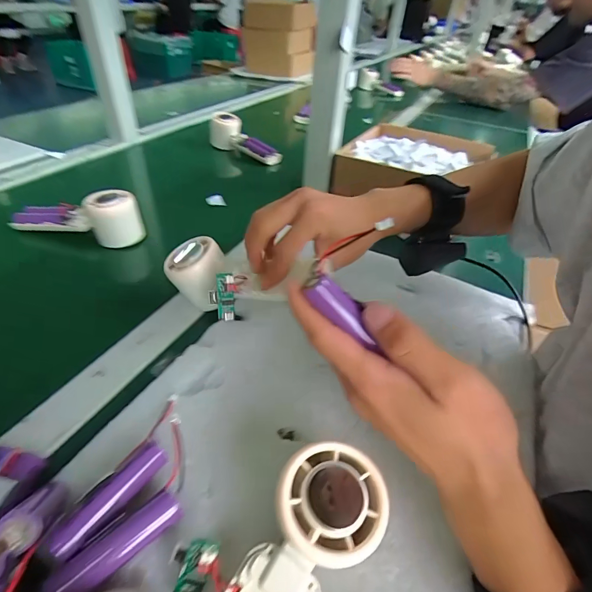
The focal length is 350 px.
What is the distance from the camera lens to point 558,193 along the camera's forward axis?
29.2 centimetres

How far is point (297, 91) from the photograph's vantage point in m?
1.211

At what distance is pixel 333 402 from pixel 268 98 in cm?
110.8

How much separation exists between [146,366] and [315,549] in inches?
8.29

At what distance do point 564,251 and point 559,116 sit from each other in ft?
3.994

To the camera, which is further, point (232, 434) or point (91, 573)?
point (232, 434)

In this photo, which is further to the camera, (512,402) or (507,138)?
(507,138)

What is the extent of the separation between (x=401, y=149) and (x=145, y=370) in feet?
1.570

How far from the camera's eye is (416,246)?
1.172ft

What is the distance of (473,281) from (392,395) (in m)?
0.297

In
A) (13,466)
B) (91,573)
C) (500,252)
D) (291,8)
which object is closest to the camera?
(91,573)

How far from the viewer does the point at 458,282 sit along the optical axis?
0.420 metres

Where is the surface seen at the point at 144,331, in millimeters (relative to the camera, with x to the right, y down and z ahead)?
(-146, 34, 333)

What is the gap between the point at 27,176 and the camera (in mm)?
576

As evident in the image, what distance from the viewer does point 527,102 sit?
1.162 m

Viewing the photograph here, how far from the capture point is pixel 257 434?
26.1cm

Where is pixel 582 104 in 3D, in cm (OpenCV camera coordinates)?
(85.2, -56.9, 109.4)

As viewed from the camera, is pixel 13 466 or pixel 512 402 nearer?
pixel 13 466

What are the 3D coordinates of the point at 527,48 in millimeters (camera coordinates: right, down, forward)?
(1365, -1462, 2171)

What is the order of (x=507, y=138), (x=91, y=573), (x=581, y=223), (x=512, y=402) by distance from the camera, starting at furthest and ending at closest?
1. (x=507, y=138)
2. (x=512, y=402)
3. (x=581, y=223)
4. (x=91, y=573)

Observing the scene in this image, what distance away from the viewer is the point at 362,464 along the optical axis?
18.6 cm

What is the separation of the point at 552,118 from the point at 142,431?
1.509 m

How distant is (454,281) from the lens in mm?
421
